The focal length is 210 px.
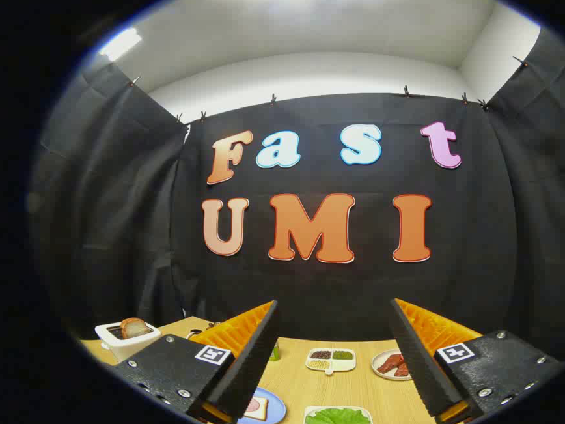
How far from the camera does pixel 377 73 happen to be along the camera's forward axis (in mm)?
1279

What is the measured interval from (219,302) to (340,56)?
2.49 m

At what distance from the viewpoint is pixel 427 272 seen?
67.6cm

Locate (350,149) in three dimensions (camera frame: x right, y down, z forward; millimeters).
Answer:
(317, -353, 960)

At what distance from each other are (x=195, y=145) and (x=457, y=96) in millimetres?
2068

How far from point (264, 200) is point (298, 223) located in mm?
231

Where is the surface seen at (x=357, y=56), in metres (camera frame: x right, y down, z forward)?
(0.575, -1.744, 1.436)

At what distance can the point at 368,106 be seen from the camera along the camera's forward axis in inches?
39.86

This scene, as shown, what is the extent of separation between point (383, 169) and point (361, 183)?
5.16 inches

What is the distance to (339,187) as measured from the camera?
0.92 metres

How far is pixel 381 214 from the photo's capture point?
80.6 centimetres

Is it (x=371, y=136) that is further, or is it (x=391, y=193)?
(x=371, y=136)

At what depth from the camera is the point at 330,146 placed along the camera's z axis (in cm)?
101.0

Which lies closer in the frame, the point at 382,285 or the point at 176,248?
the point at 382,285

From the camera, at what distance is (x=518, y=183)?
0.49 metres

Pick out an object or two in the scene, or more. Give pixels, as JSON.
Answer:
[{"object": "pink topping", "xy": [255, 406]}, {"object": "white tray", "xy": [309, 418]}, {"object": "leafy greens", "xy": [338, 422]}, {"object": "white toaster", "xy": [127, 345]}]

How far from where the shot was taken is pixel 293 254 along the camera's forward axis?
90.6cm

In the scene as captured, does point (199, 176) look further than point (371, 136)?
Yes
